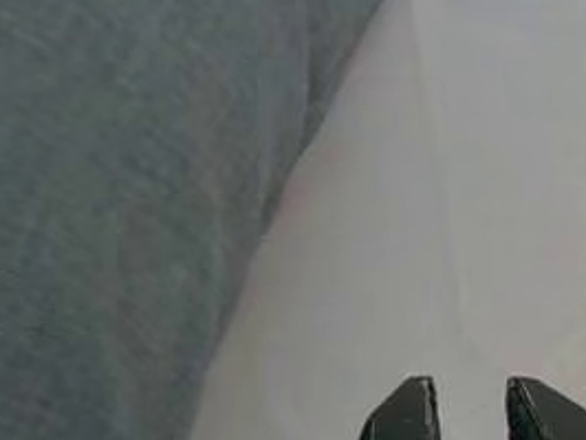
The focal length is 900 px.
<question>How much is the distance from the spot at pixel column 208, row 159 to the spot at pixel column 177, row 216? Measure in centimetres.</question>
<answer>1.7 cm.</answer>
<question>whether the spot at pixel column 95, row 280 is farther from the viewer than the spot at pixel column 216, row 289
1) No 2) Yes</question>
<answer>1</answer>
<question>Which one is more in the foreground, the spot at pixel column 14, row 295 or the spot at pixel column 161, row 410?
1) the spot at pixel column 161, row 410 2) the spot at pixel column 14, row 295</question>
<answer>2</answer>
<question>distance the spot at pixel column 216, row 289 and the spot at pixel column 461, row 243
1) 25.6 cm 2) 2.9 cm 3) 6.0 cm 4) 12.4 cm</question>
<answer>3</answer>
